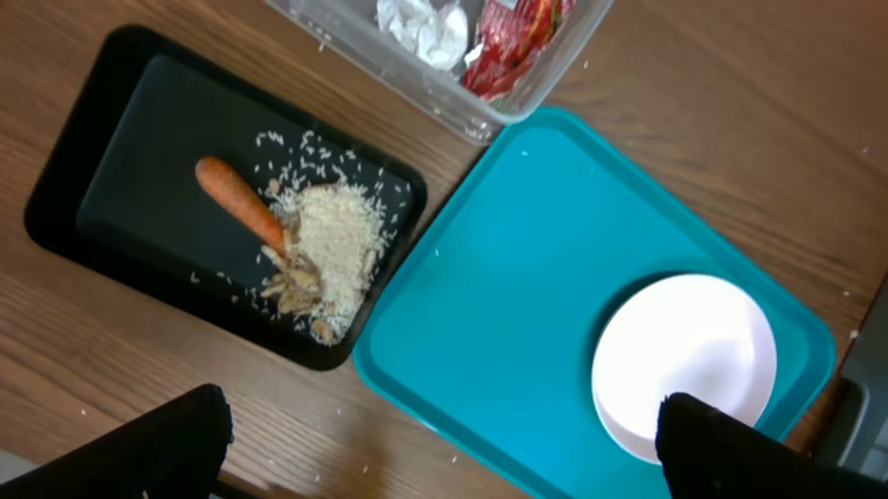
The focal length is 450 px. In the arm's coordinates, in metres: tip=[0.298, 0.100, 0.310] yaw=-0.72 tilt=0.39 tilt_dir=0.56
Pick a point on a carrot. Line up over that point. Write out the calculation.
Carrot: at (224, 185)
Where the gripper would land: (403, 260)
Error right in the picture ≈ -0.144 m
Error up in the picture ≈ 0.063 m
Picture right, in the arm's axes = (cos(yaw), sin(yaw)) = (cos(-0.72), sin(-0.72)) = (0.752, -0.659)
Picture up, in the arm's axes = (-sin(yaw), cos(yaw)) = (0.659, 0.752)
Move = error right · picture right + error up · picture up = -0.144 · (0.752, -0.659) + 0.063 · (0.659, 0.752) = (-0.067, 0.142) m
New position = tip + move = (0.298, 0.100) + (-0.067, 0.142) = (0.231, 0.242) m
Length of the move = √((-0.067)² + 0.142²) = 0.157 m
Lined up before moving (within 0.02 m)? 0.157 ≥ 0.02, so no
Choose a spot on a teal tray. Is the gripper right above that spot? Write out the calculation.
Teal tray: at (559, 229)
Where the gripper would land: (403, 260)
Error right in the picture ≈ 0.143 m
Error up in the picture ≈ 0.028 m
Picture right, in the arm's axes = (cos(yaw), sin(yaw)) = (cos(-0.72), sin(-0.72)) = (0.752, -0.659)
Picture up, in the arm's axes = (-sin(yaw), cos(yaw)) = (0.659, 0.752)
Move = error right · picture right + error up · picture up = 0.143 · (0.752, -0.659) + 0.028 · (0.659, 0.752) = (0.126, -0.073) m
New position = tip + move = (0.298, 0.100) + (0.126, -0.073) = (0.424, 0.027) m
Length of the move = √(0.126² + (-0.073)²) = 0.146 m
Lined up (within 0.02 m)? 0.146 ≥ 0.02, so no
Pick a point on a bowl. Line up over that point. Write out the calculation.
Bowl: at (686, 341)
Where the gripper would land: (403, 260)
Error right in the picture ≈ 0.272 m
Error up in the picture ≈ -0.079 m
Picture right, in the arm's axes = (cos(yaw), sin(yaw)) = (cos(-0.72), sin(-0.72)) = (0.752, -0.659)
Picture up, in the arm's axes = (-sin(yaw), cos(yaw)) = (0.659, 0.752)
Move = error right · picture right + error up · picture up = 0.272 · (0.752, -0.659) + (-0.079) · (0.659, 0.752) = (0.152, -0.239) m
New position = tip + move = (0.298, 0.100) + (0.152, -0.239) = (0.450, -0.139) m
Length of the move = √(0.152² + (-0.239)²) = 0.283 m
Lined up before moving (within 0.02 m)? 0.283 ≥ 0.02, so no
